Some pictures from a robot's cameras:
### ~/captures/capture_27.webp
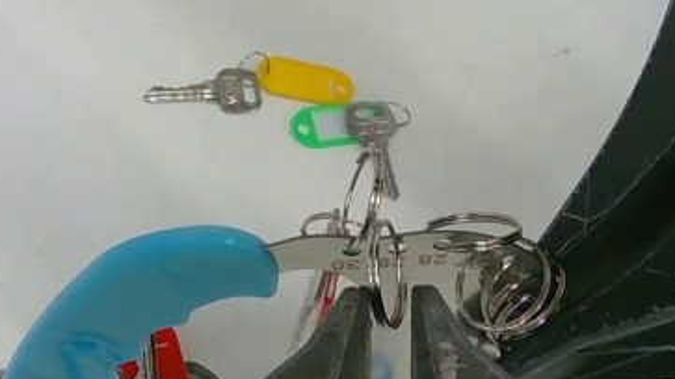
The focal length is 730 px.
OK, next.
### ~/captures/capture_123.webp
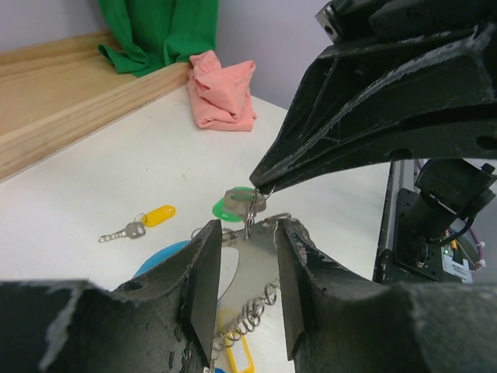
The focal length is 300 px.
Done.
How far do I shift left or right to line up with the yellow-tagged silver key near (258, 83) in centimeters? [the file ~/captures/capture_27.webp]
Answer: left by 6.4
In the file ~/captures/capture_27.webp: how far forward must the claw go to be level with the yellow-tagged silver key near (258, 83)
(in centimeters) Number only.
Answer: 18.9
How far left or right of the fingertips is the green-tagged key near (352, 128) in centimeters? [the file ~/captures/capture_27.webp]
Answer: left by 1.9
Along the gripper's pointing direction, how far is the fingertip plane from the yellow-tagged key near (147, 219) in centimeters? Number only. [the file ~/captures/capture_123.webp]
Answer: 13.4
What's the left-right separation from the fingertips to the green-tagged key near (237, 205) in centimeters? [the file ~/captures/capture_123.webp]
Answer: left by 0.7
